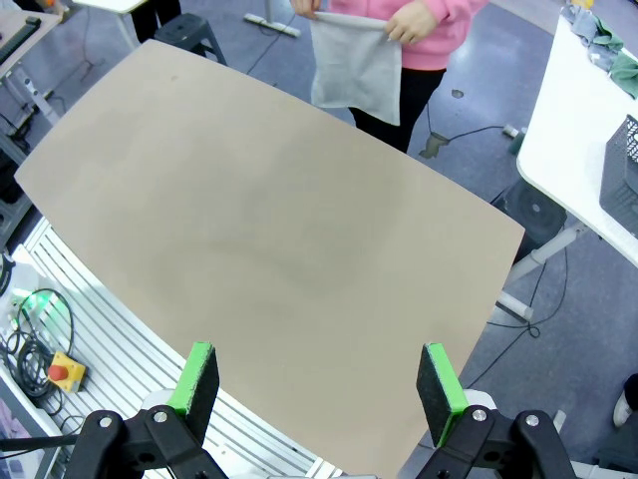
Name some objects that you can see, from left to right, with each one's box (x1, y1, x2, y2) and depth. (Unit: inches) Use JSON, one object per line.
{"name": "black cable", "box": [0, 288, 75, 416], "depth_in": 27.5}
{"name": "black stool", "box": [155, 13, 227, 65], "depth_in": 64.4}
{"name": "black cable", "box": [466, 248, 569, 389], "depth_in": 58.3}
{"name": "black stool", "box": [491, 179, 567, 262], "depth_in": 47.9}
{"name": "white table", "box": [507, 17, 638, 282], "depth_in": 33.5}
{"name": "blue-gray cloth", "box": [588, 44, 618, 72], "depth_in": 37.9}
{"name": "gray plastic basket", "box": [599, 115, 638, 236], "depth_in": 25.2}

